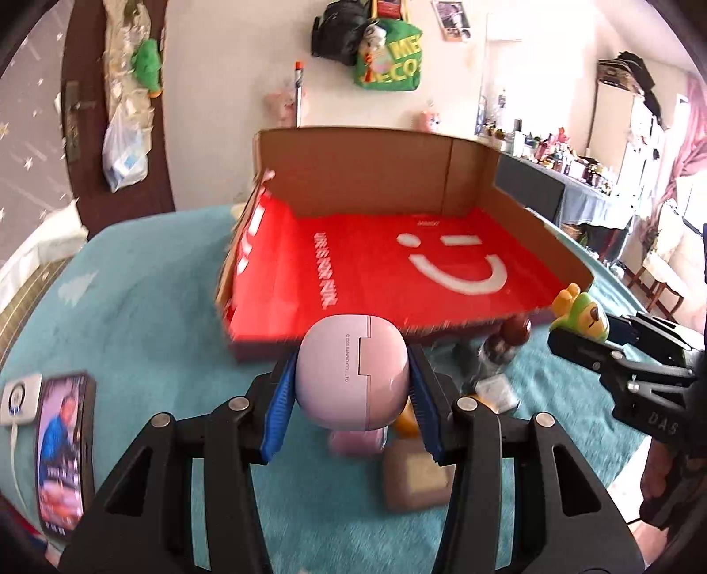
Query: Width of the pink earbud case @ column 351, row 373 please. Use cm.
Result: 4.7 centimeters
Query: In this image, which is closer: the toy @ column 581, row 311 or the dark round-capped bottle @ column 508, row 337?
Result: the toy
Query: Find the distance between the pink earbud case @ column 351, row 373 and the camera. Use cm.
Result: 9.9 centimeters
